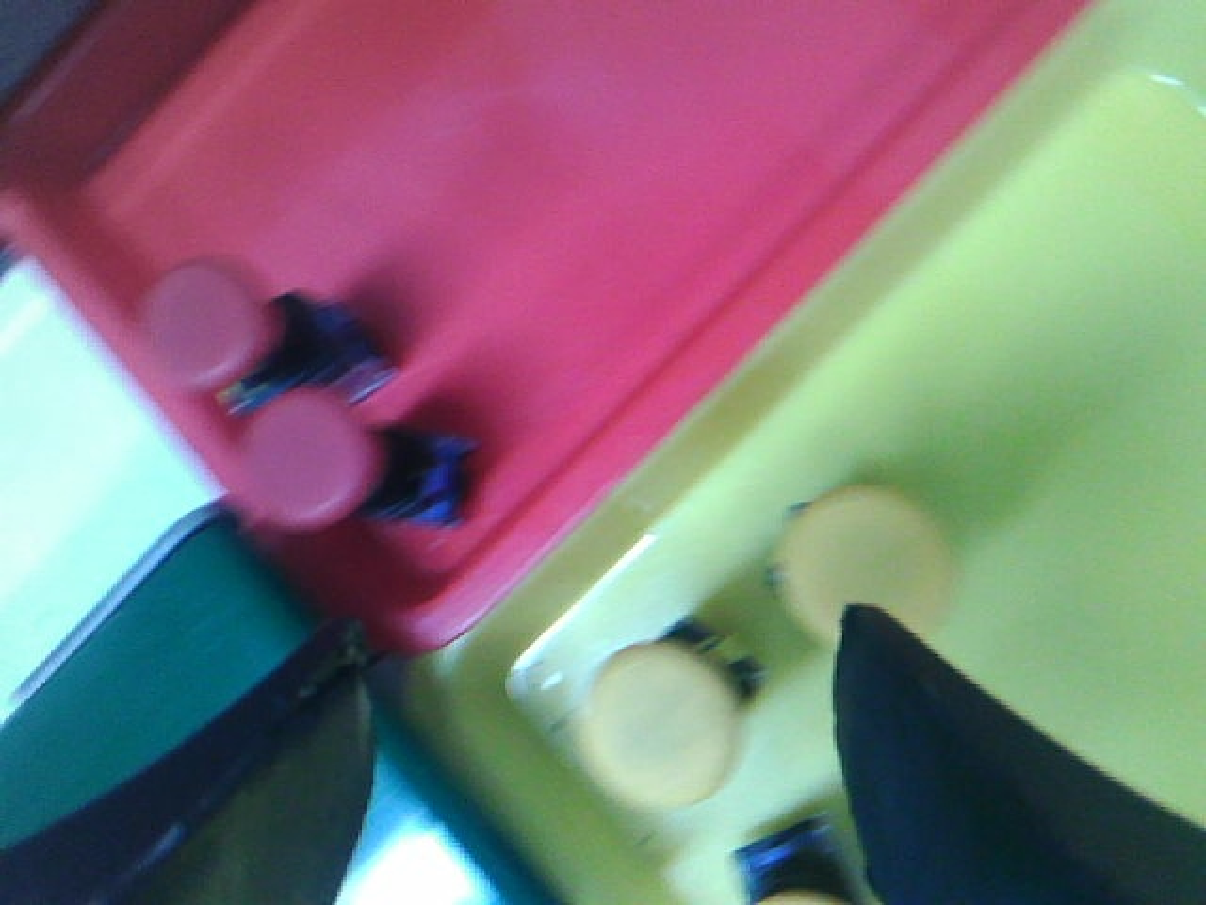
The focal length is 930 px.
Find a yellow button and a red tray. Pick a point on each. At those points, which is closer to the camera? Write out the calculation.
Yellow button: pixel (660, 721), depth ≈ 21.8 cm
Red tray: pixel (571, 202), depth ≈ 31.9 cm
Depths: 21.8 < 31.9
Closer to the camera: yellow button
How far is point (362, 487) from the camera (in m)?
0.243
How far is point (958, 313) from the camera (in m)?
0.288
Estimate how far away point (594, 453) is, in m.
0.275
